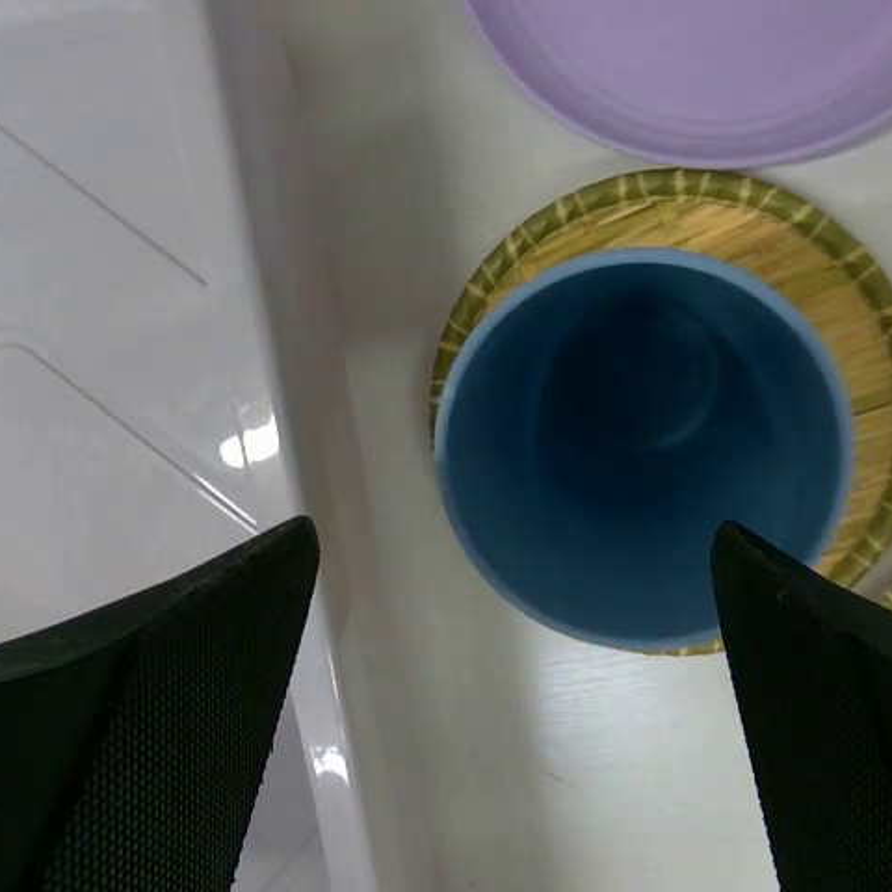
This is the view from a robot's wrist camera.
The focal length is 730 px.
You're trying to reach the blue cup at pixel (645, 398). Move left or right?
right
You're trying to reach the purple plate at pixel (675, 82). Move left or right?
right
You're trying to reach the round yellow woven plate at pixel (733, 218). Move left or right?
right
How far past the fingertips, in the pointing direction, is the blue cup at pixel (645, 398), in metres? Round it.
0.11
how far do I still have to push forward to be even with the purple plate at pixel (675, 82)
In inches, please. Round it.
7
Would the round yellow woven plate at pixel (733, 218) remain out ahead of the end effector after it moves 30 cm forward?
no
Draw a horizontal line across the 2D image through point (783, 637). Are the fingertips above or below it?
above
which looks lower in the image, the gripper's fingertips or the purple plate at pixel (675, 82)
the gripper's fingertips
